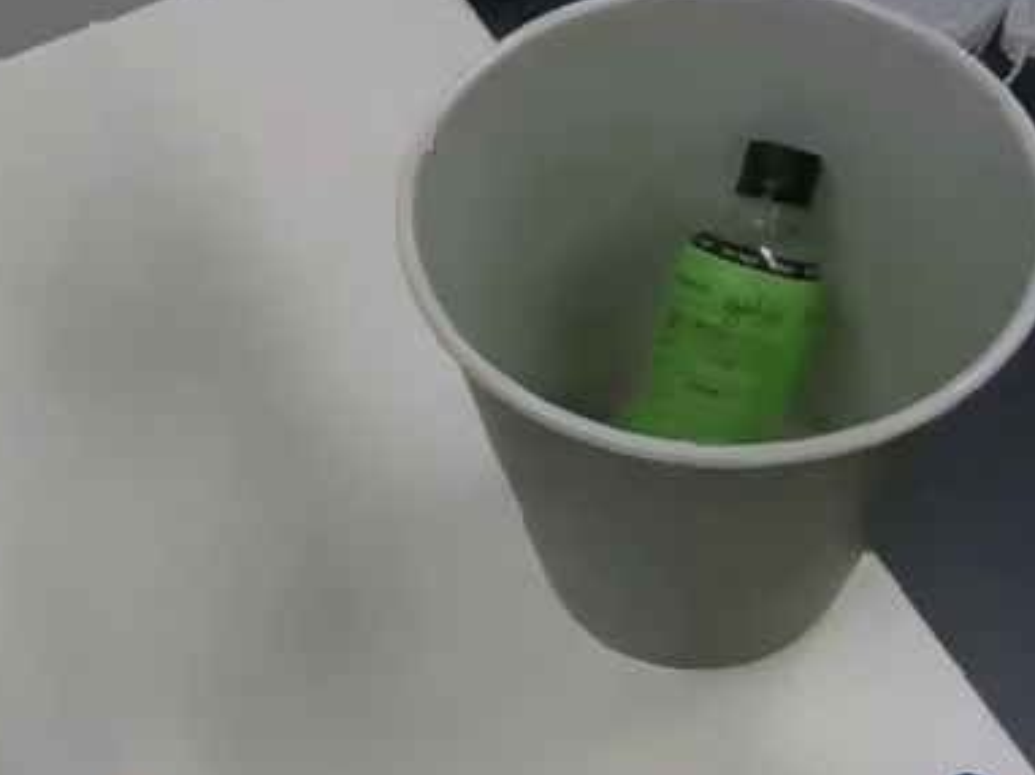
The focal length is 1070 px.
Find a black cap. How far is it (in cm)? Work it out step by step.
Position in the image: (762, 166)
Opposite edges: (744, 166), (816, 181)
Size in the image = √((816 − 744)² + (181 − 166)²) = 74 px
Actual size ≈ 2.8 cm
Depth = focal length × actual size / size in the image = 1070 × 2.8 / 74 = 40.5 cm
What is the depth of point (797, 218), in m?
0.419
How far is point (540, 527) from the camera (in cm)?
42.6
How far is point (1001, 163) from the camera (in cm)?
35.3
